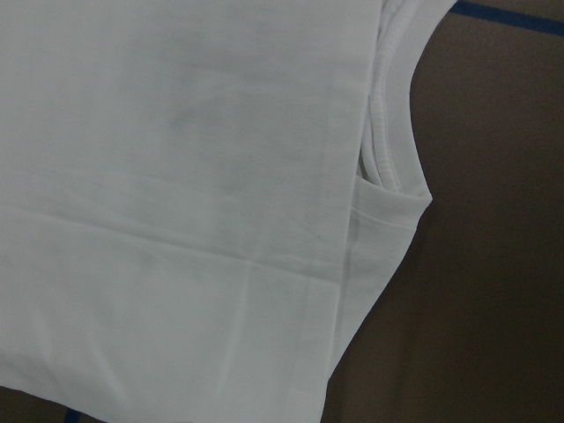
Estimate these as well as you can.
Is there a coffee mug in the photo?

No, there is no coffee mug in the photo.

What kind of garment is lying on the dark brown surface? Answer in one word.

Shirt

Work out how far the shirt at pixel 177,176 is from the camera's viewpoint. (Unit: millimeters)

284 mm

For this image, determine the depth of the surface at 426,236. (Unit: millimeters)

270 mm

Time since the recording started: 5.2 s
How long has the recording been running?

The recording has been running for 5.2 s.

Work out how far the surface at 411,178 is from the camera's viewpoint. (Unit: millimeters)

273 mm

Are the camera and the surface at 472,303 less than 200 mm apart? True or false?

false

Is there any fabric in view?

Yes, there is.

